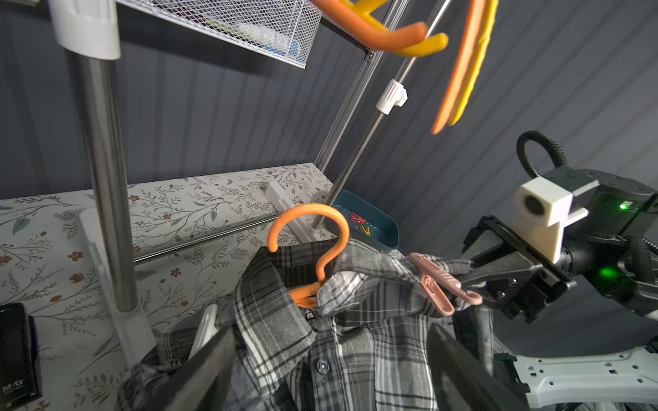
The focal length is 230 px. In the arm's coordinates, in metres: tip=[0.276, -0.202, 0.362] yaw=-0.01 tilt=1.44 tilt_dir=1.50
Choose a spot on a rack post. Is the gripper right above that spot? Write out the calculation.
Rack post: pixel (107, 177)
Spot straight below the gripper: below the image
Error right in the image ≈ -0.164 m
Error up in the image ≈ 0.112 m
Image right, in the arm's axes = (cos(yaw), sin(yaw)) = (cos(-0.01), sin(-0.01)) = (1.000, -0.010)
Image up, in the arm's axes = (-sin(yaw), cos(yaw)) = (0.010, 1.000)
Move = error right * image right + error up * image up = -0.164 * (1.000, -0.010) + 0.112 * (0.010, 1.000) = (-0.163, 0.114) m
Target = tip + move = (0.276, -0.202) + (-0.163, 0.114) = (0.113, -0.088) m
Distance to move = sqrt((-0.163)^2 + 0.114^2) = 0.199 m
Lined up (within 0.02 m)? 0.199 >= 0.02, so no
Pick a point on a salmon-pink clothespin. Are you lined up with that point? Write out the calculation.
Salmon-pink clothespin: pixel (438, 280)
Spot straight below the gripper: below the image
Error right in the image ≈ 0.113 m
Error up in the image ≈ 0.078 m
Image right, in the arm's axes = (cos(yaw), sin(yaw)) = (cos(-0.01), sin(-0.01)) = (1.000, -0.010)
Image up, in the arm's axes = (-sin(yaw), cos(yaw)) = (0.010, 1.000)
Move = error right * image right + error up * image up = 0.113 * (1.000, -0.010) + 0.078 * (0.010, 1.000) = (0.114, 0.077) m
Target = tip + move = (0.276, -0.202) + (0.114, 0.077) = (0.390, -0.125) m
Distance to move = sqrt(0.114^2 + 0.077^2) = 0.138 m
Lined up (within 0.02 m)? 0.138 >= 0.02, so no
